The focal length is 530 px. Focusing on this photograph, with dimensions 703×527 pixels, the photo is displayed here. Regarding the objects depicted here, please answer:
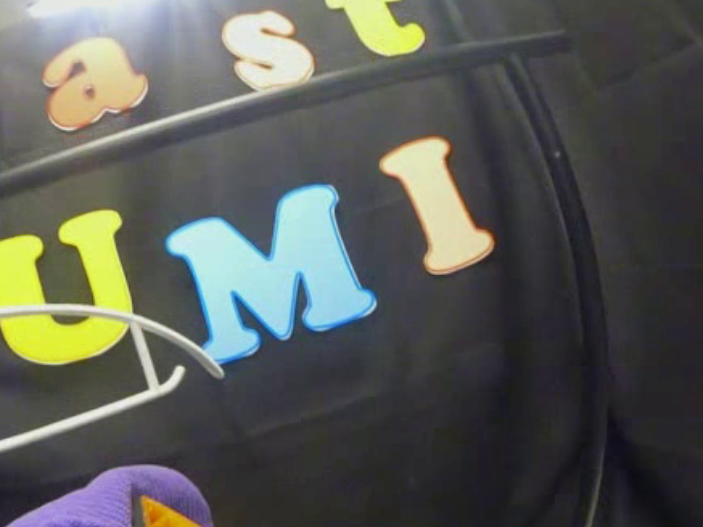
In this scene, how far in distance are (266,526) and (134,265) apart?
2.093 feet

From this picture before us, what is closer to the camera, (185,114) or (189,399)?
(185,114)

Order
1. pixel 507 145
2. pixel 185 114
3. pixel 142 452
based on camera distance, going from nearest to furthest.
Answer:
pixel 185 114
pixel 142 452
pixel 507 145

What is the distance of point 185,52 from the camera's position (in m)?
1.019

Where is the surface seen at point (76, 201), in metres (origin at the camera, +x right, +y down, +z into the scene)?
(-0.525, -0.141, 0.888)

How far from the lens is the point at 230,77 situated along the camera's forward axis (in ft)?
3.378

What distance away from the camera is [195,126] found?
277 millimetres

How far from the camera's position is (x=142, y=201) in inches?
36.44

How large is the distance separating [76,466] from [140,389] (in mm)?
216

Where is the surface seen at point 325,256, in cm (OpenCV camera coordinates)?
(-4.9, -1.5, 98.5)

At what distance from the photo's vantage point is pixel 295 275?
0.966 meters

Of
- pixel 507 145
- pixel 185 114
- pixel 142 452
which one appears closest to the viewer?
pixel 185 114

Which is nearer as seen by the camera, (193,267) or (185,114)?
(185,114)

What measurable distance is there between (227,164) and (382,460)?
72.5cm

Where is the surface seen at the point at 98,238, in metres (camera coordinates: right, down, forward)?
(-0.472, -0.055, 0.885)

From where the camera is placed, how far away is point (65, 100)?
924mm

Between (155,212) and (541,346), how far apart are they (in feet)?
2.754

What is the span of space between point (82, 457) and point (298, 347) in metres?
0.466

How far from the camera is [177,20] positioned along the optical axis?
1033 mm

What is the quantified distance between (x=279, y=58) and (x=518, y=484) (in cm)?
118.8

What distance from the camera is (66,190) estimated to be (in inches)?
34.87

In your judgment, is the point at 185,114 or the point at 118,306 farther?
the point at 118,306

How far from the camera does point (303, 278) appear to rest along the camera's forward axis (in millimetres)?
970
